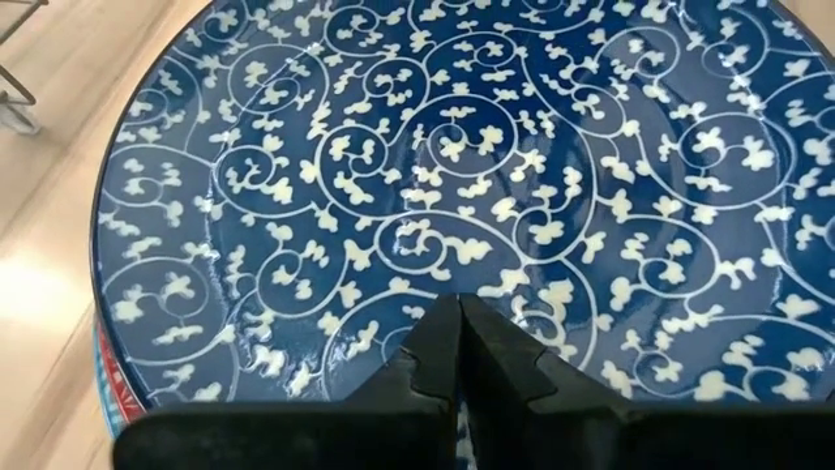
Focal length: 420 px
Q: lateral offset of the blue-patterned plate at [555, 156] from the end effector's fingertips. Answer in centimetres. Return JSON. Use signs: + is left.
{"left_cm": -2.9}
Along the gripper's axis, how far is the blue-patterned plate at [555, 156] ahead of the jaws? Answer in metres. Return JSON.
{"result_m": 0.029}
